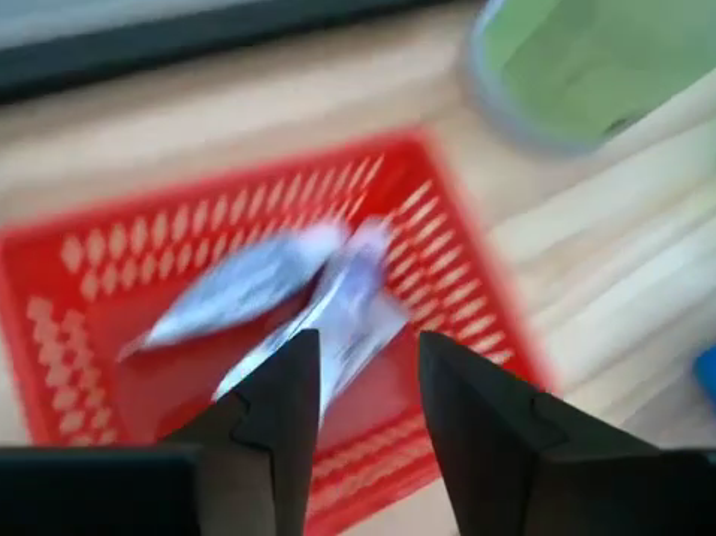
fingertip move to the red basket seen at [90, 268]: left: 0.092 meters, up: 0.000 meters, forward: 0.058 meters
